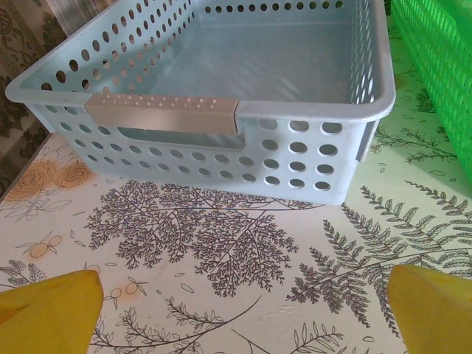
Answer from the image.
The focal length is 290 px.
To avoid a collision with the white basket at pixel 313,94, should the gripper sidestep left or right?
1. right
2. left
2. left
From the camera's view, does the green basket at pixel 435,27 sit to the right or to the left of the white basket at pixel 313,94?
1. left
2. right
2. right
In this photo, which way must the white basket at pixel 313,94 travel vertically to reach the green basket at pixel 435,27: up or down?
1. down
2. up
2. up
